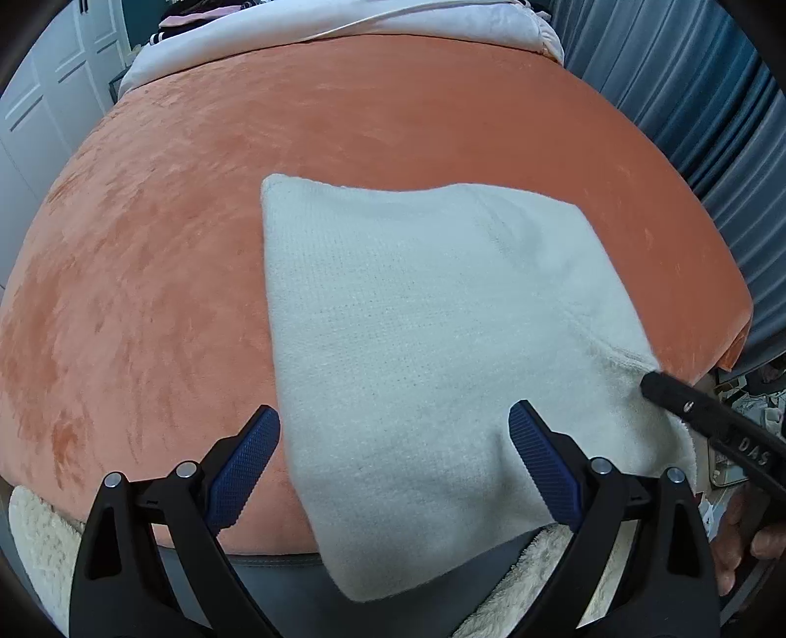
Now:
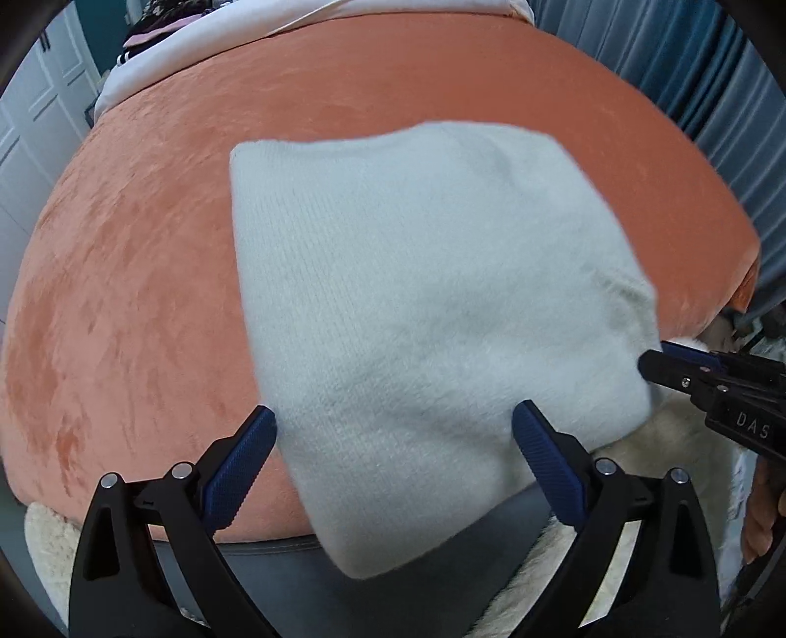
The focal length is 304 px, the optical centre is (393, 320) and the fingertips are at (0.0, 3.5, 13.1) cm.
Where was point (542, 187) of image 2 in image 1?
[560, 260]
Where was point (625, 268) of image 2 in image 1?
[625, 339]
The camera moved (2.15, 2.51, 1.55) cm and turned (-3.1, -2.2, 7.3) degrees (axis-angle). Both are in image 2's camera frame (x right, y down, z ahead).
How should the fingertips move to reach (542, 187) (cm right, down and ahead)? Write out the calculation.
Match in image 1: (560, 260)
Lens distortion: too large to triangulate
Depth by eye ≈ 17.2 cm
Right of the camera ≈ 10.1 cm
Down from the camera ≈ -9.0 cm
From the fingertips = (right, down, depth) - fingertips = (10.1, -9.0, 17.2) - (0.0, 3.5, 13.1) = (10.1, -12.5, 4.1) cm
Between the fingers? no
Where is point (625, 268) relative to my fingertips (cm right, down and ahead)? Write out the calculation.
Match in image 1: (625, 339)
Lens distortion: too large to triangulate
Depth by eye ≈ 14.9 cm
Right of the camera ≈ 14.8 cm
Down from the camera ≈ -3.3 cm
From the fingertips = (right, down, depth) - fingertips = (14.8, -3.3, 14.9) - (0.0, 3.5, 13.1) = (14.8, -6.8, 1.8) cm
Between the fingers? no
